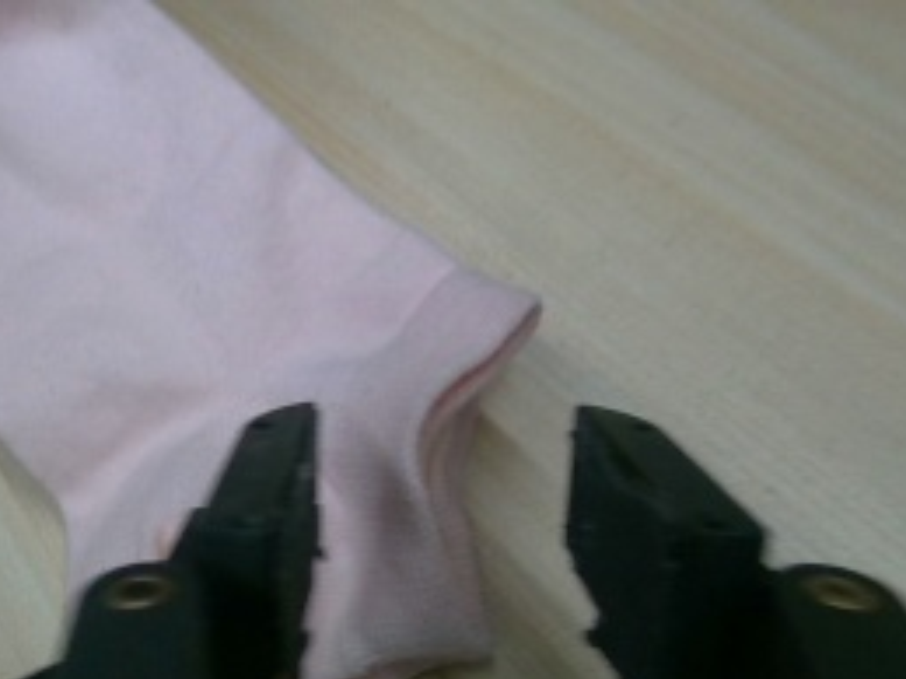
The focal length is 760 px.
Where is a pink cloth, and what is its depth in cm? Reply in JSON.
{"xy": [152, 274], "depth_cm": 16.0}
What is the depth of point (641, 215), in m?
0.154
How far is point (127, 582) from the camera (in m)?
0.069
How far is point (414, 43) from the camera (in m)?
0.181
